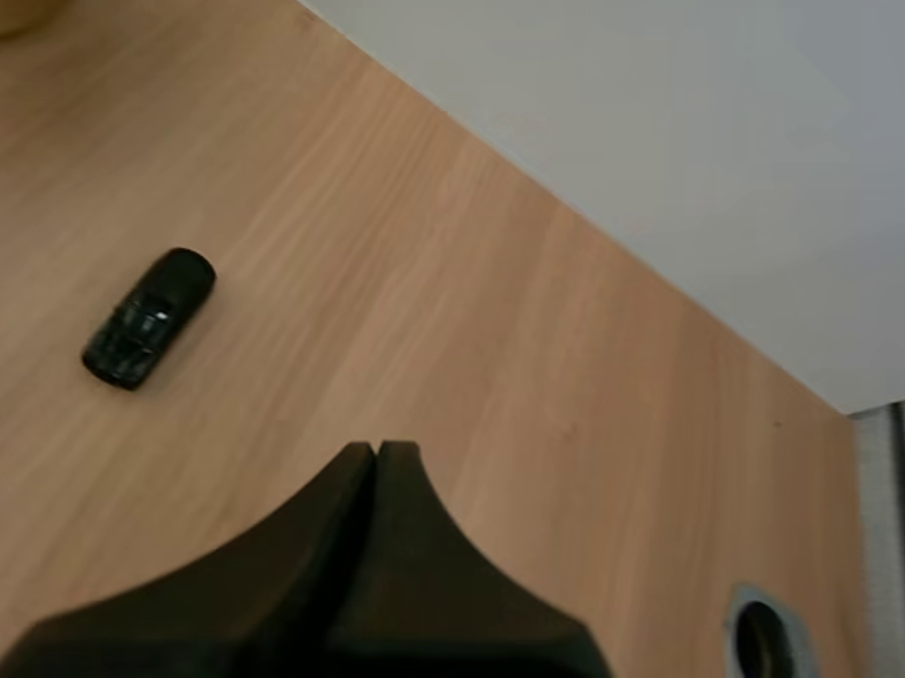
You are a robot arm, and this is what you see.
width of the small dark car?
26 mm, roughly.
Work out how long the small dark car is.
Around 67 mm long.
